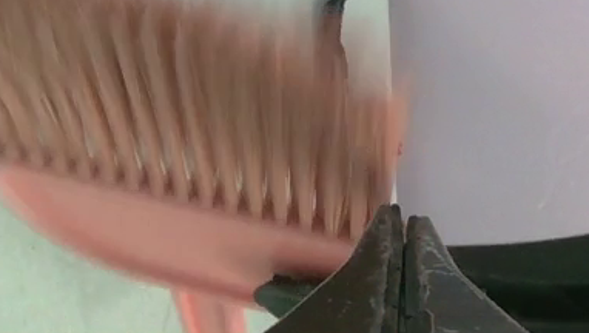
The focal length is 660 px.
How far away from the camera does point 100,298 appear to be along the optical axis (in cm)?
29.6

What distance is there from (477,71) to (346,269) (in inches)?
25.44

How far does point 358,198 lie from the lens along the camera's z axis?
0.168 meters

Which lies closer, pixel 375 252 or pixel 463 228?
pixel 375 252

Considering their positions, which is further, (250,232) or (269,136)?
(250,232)

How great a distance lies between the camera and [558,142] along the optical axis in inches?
27.39

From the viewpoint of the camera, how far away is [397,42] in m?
0.736

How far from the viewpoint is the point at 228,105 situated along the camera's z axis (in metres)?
0.172

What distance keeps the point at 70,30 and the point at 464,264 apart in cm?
12.5

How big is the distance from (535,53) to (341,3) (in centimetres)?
27.0

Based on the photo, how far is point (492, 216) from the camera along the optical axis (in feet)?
2.451

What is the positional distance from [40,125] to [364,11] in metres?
0.469

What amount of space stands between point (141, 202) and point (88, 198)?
1.7 centimetres

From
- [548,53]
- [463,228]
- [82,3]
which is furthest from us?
[463,228]

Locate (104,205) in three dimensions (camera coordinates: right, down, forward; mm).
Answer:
(-54, 11, 205)

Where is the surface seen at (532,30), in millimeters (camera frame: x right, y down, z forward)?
(255, -147, 676)

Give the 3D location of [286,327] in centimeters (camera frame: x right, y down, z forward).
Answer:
(-0.1, 2.1, 8.7)

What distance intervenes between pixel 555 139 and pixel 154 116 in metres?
0.608

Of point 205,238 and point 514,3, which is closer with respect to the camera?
point 205,238

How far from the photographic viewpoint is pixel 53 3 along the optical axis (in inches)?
6.80

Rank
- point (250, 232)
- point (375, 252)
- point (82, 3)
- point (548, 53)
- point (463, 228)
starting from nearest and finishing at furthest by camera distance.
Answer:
point (375, 252)
point (82, 3)
point (250, 232)
point (548, 53)
point (463, 228)

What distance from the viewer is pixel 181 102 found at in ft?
0.580

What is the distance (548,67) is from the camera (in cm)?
68.1
